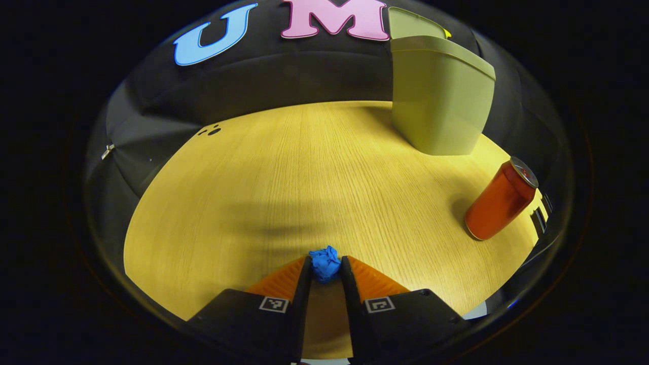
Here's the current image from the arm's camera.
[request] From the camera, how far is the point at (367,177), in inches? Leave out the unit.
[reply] 9
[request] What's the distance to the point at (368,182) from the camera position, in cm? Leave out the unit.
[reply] 22
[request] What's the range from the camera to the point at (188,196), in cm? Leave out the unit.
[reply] 23
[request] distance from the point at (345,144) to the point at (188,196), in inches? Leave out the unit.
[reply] 13
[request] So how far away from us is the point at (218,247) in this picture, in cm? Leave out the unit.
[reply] 16
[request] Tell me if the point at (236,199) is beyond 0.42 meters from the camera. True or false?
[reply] false
